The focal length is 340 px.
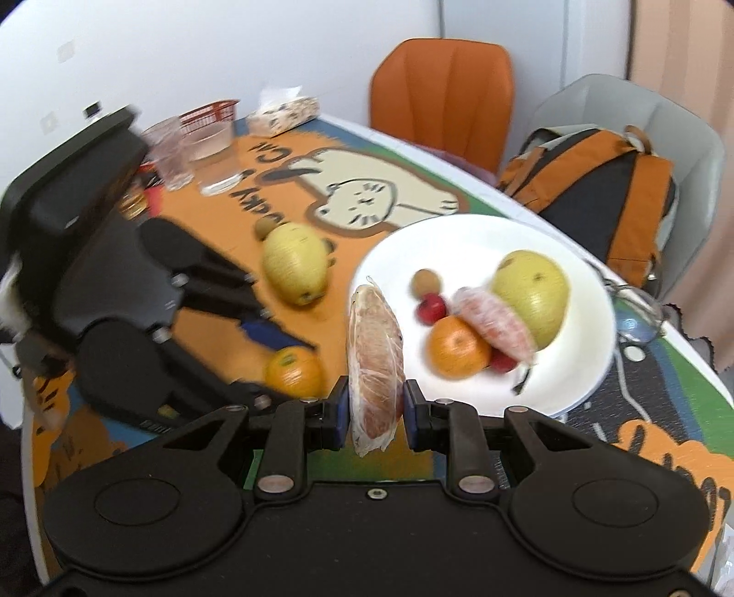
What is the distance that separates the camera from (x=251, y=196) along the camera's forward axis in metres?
0.47

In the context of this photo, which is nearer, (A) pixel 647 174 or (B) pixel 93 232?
(B) pixel 93 232

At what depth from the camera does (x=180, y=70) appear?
649 mm

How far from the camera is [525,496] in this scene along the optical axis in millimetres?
49

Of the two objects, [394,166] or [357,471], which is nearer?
[357,471]

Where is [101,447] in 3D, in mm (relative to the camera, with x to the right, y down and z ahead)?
(-245, 128, 211)

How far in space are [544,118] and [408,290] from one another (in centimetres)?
62.0

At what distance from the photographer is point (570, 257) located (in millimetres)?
267

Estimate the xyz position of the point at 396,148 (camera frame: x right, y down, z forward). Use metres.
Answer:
(0.034, -0.262, 0.538)

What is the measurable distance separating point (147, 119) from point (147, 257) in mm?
869

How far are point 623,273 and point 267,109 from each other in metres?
0.75

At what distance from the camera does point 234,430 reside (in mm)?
77

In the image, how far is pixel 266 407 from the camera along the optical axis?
172 mm

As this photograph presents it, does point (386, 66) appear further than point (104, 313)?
Yes

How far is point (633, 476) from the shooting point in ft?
0.15

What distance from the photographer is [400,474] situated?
200 millimetres

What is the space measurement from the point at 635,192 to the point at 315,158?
54.6 centimetres
